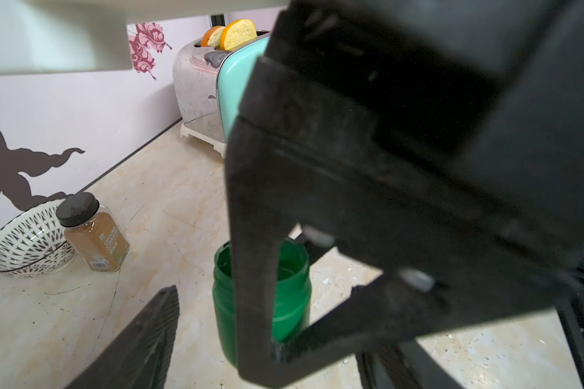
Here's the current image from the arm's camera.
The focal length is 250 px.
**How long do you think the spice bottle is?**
About 4.3 inches

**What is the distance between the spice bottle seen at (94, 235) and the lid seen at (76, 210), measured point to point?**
About 1.4 inches

